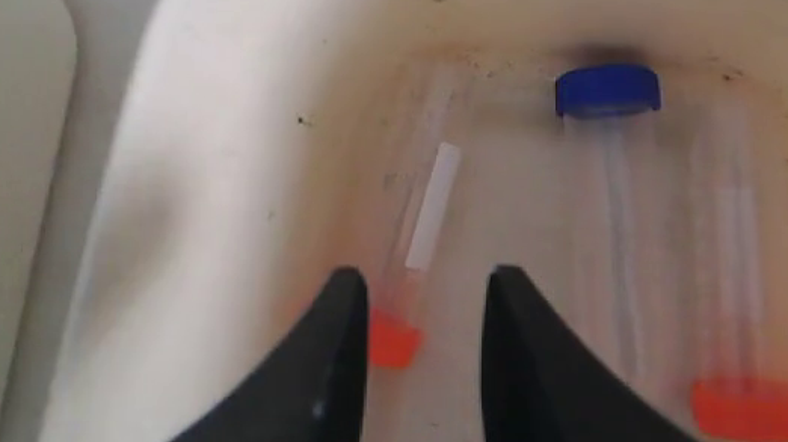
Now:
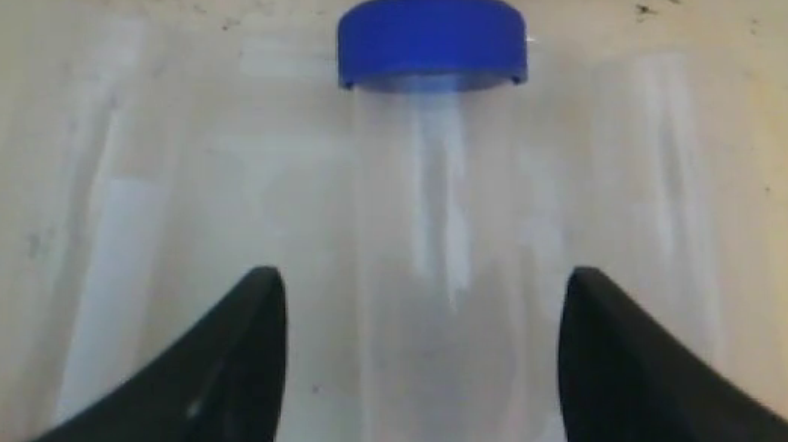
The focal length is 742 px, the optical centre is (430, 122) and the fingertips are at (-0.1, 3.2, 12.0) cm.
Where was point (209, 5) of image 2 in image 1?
[482, 63]
